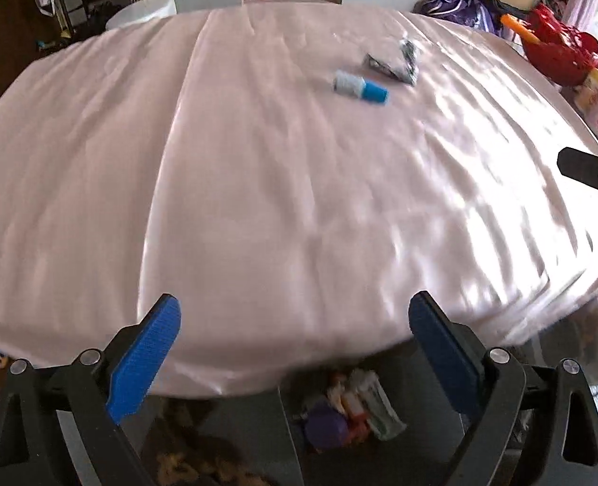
Work out how far the pink tablecloth seen at 249,175 is from the camera's viewpoint.
20.6 cm
Camera distance of point 488,107?
27.1 cm
Estimate, in the real 3D scene, the distance from point 329,53 to the pink tablecloth seen at 249,175.
21.3 cm
What's the depth to point 117,82?
26.4 cm
How far away does point 282,452 sit from the point where this was shot?
40.8 cm
please estimate depth for point 386,52
30.9 cm
Tell me the distance from the camera to point 380,24.
36.0 cm
How far off is point 329,53 from whoever took this picture?
29.8 cm
